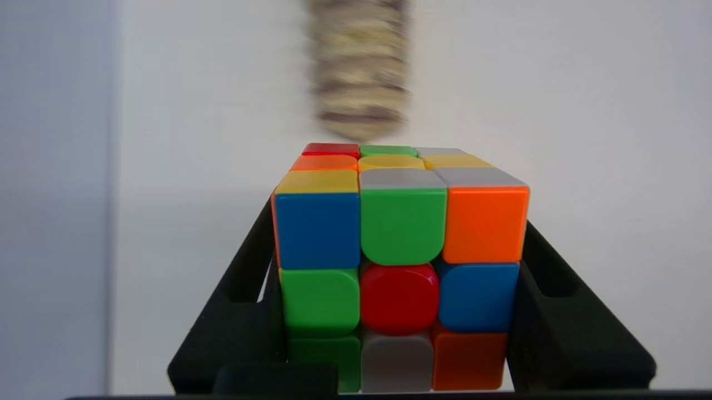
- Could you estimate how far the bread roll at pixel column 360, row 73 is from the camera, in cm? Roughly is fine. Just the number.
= 23
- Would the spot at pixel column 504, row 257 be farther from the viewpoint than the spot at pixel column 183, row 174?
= No
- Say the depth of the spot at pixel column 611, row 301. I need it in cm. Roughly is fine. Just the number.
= 24
